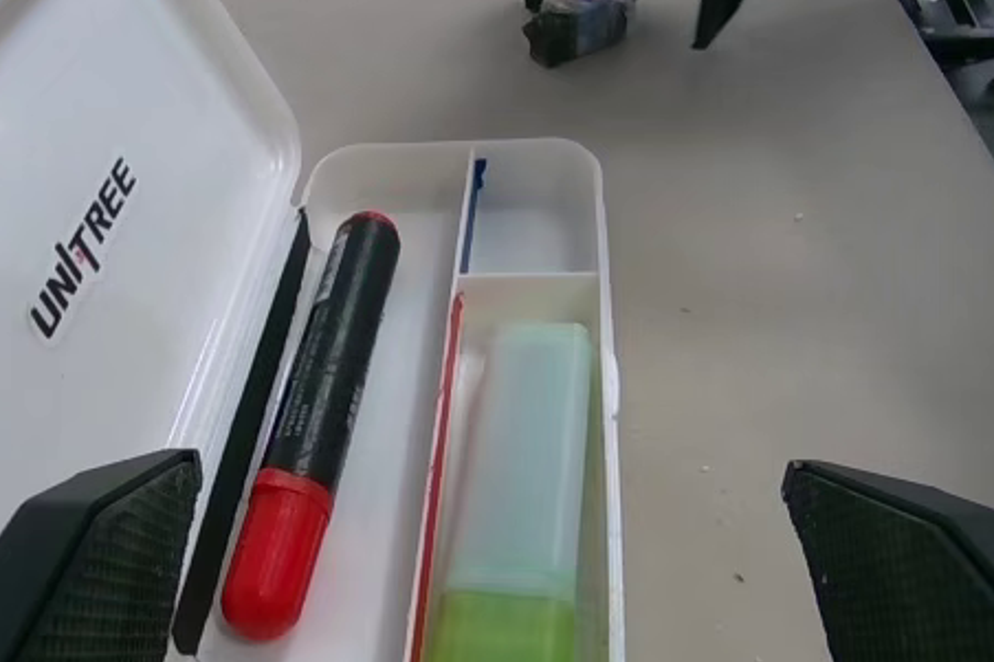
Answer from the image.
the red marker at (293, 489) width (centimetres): 1.7
